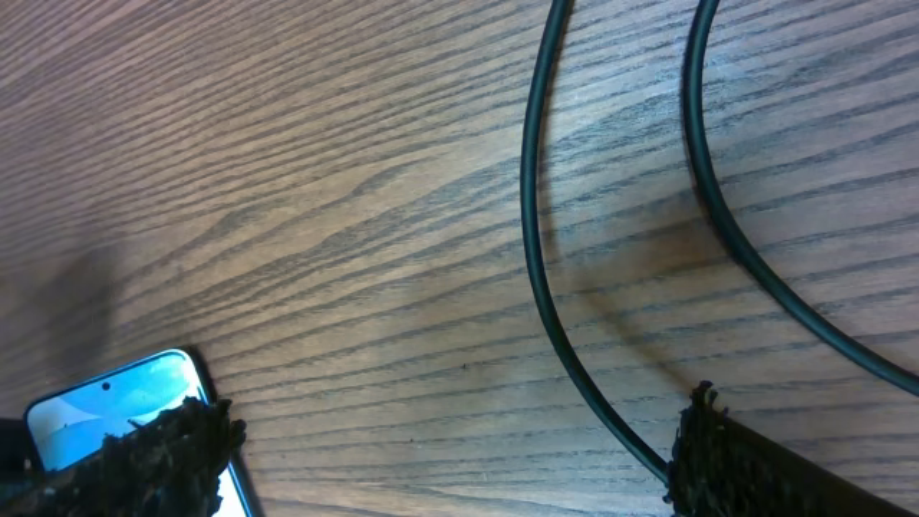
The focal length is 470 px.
Estimate the left/right move needed to align the gripper with the phone. Give it in millimeters. No need to be exact.
left by 161
In this picture, how far from the camera is the phone in millimeters? No need to be exact. Digits only.
204
